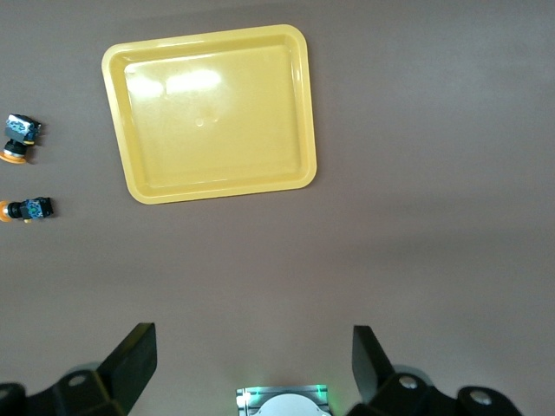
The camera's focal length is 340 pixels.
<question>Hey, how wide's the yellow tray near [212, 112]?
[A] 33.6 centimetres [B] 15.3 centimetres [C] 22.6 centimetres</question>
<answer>A</answer>
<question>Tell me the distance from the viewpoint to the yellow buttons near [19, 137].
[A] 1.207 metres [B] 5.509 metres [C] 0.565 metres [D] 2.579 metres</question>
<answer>C</answer>
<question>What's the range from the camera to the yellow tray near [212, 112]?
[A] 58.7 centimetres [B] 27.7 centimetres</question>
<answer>A</answer>
